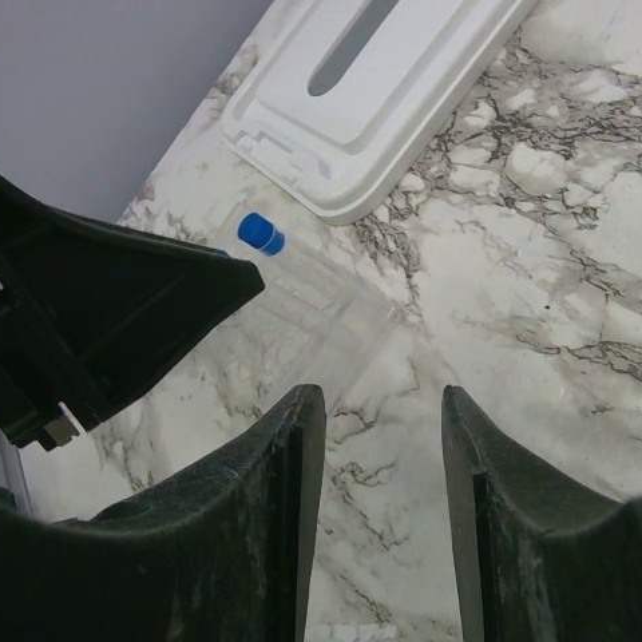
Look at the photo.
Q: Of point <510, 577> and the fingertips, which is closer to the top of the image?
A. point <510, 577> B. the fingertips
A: B
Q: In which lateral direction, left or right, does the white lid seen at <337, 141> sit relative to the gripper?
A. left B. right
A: A
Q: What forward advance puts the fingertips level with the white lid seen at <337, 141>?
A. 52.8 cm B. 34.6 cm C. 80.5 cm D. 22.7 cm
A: D
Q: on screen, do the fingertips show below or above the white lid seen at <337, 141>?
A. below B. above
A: A
